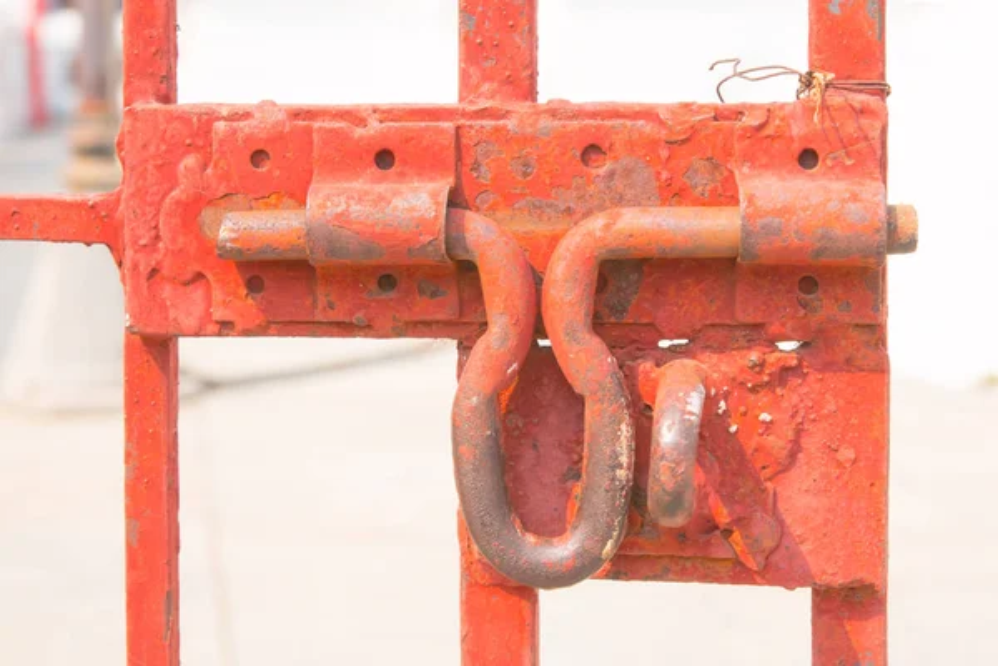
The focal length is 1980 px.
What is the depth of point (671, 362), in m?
0.63
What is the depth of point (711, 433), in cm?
63.5
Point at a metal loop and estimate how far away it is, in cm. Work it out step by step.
Location: (484, 428)
Endpoints: (468, 212), (568, 585)
Size in pixels = √((568 - 468)² + (585 - 212)²) = 386 px
Physical size ≈ 12.0 cm
Depth = focal length · physical size / size in pixels = 1980 · 12.0 / 386 = 61.6 cm
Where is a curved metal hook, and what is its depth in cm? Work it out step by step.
Location: (602, 362)
Endpoints: (573, 581), (639, 208)
Size in pixels = √((639 - 573)² + (581 - 208)²) = 379 px
Physical size ≈ 11.7 cm
Depth = focal length · physical size / size in pixels = 1980 · 11.7 / 379 = 61.1 cm
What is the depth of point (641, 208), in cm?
61.3
